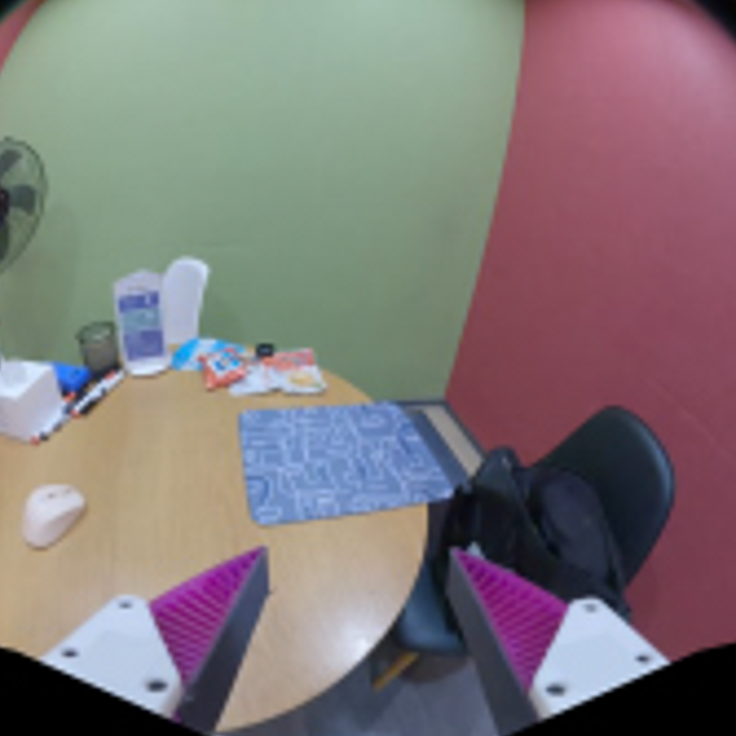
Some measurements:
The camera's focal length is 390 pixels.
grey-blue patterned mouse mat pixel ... (x=337, y=460)
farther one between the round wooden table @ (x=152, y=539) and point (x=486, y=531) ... Point (x=486, y=531).
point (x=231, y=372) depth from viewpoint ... 710 mm.
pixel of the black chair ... (x=636, y=473)
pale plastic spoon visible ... 0.
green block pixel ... No green block visible.
